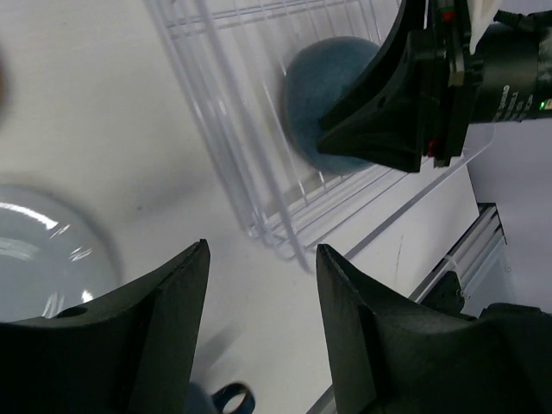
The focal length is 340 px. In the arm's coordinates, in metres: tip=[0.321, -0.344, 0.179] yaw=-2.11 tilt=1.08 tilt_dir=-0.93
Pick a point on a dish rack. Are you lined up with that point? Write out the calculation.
Dish rack: at (230, 47)
Where the gripper would land if it went straight down: (156, 240)
Error right in the picture ≈ 0.058 m
Error up in the picture ≈ 0.183 m
Picture right, in the arm's axes = (cos(yaw), sin(yaw)) = (cos(-2.11), sin(-2.11)) = (-0.513, -0.858)
Picture up, in the arm's axes = (-sin(yaw), cos(yaw)) = (0.858, -0.513)
Move = error right × picture right + error up × picture up = 0.058 × (-0.513, -0.858) + 0.183 × (0.858, -0.513) = (0.127, -0.144) m
New position = tip + move = (0.321, -0.344) + (0.127, -0.144) = (0.448, -0.488) m
Distance to move = √(0.127² + (-0.144)²) = 0.192 m
Lined up (within 0.02 m)? 0.192 ≥ 0.02, so no
